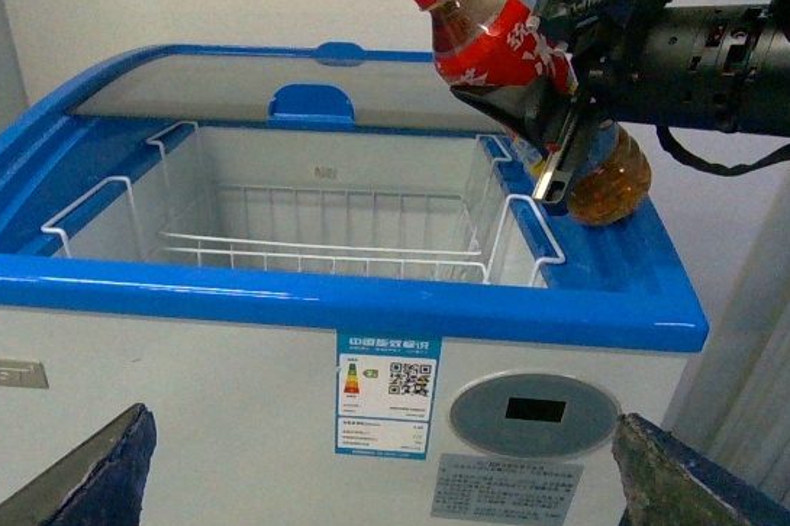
How far are the tips of the gripper jaws from the fridge at (303, 300), in mm? The fridge at (303, 300) is 243 millimeters away.
